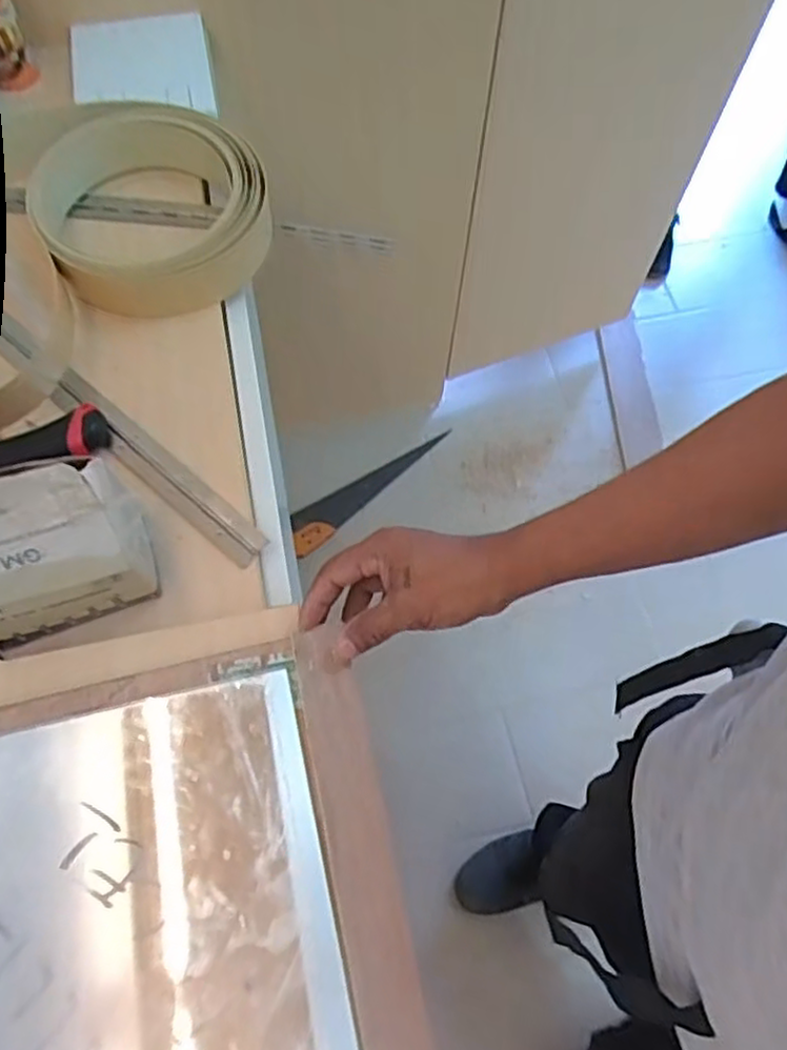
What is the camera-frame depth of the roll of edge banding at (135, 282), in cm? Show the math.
Opposite edges: (26, 212), (270, 212)
Physical size across the line of sight: about 23.5 cm
Size in pixels = 270 - 26 = 244 px
Focal length: about 730 px
Depth = focal length * physical size / size in pixels = 730 * 23.5 / 244 = 70.3 cm
